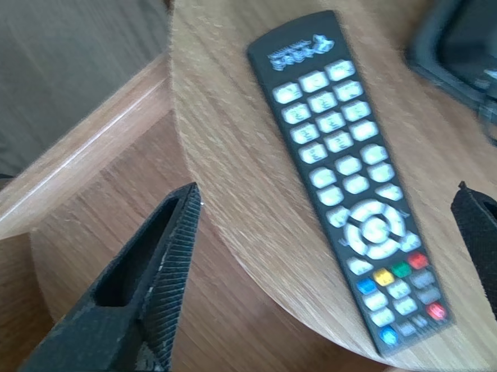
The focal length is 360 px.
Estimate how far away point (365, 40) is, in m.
0.20
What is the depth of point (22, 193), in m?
0.22
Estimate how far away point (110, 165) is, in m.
0.29
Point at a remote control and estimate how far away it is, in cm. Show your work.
Position in the image: (299, 55)
Edges: (286, 23), (416, 340)
Size in pixels = √((416 - 286)² + (340 - 23)²) = 343 px
True size ≈ 18.7 cm
Depth = focal length · true size / size in pixels = 360 · 18.7 / 343 = 19.6 cm
